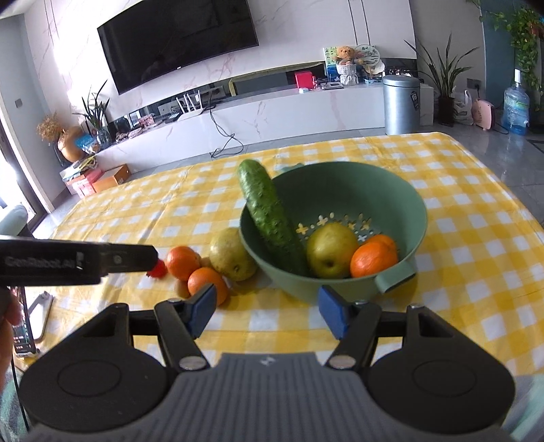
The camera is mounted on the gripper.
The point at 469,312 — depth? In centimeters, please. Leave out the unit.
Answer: 19.6
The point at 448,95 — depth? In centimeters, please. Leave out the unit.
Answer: 137.1
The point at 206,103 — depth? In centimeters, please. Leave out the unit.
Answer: 178.0
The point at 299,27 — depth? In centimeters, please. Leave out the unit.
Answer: 138.2
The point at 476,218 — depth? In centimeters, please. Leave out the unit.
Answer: 28.8
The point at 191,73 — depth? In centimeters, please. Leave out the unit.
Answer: 164.6
